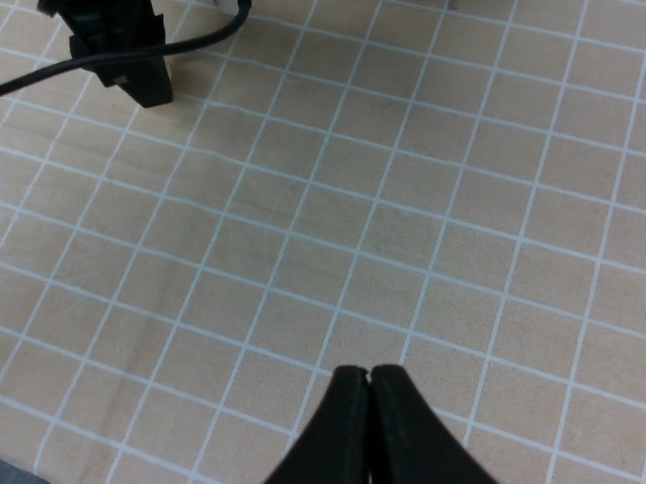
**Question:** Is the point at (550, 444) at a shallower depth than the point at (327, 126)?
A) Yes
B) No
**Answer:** A) Yes

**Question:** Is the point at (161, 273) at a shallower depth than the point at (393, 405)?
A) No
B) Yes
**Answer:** A) No

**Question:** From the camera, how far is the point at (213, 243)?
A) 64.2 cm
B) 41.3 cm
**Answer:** B) 41.3 cm

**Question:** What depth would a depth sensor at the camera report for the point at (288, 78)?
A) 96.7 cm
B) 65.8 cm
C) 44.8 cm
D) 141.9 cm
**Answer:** C) 44.8 cm

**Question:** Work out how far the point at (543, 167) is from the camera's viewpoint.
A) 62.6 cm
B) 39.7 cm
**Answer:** B) 39.7 cm

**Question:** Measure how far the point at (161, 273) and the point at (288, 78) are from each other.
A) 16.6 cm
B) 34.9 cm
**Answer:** A) 16.6 cm

